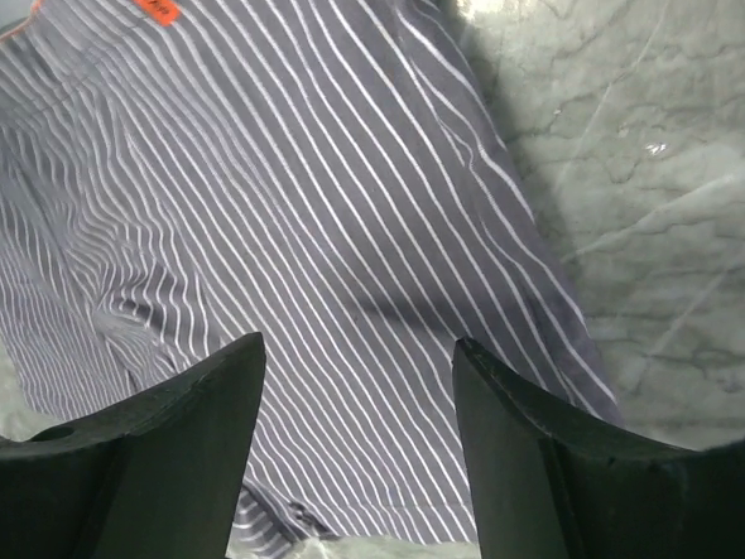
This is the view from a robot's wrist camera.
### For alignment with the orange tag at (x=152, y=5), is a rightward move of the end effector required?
No

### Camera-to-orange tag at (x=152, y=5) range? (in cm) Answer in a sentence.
From the viewpoint of this photo, the orange tag at (x=152, y=5) is 14.8 cm away.

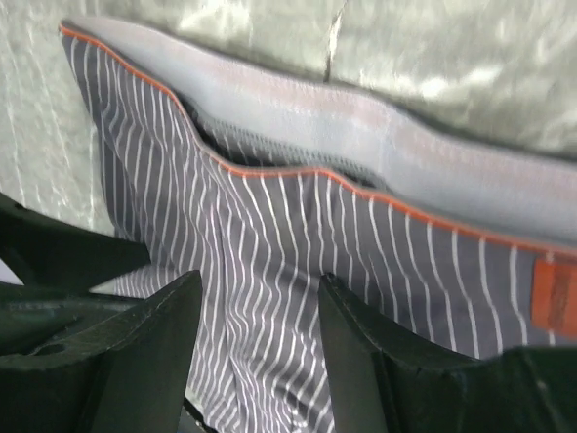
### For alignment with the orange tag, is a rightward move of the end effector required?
Yes

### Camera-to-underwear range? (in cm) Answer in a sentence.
From the viewpoint of this photo, the underwear is 14.1 cm away.

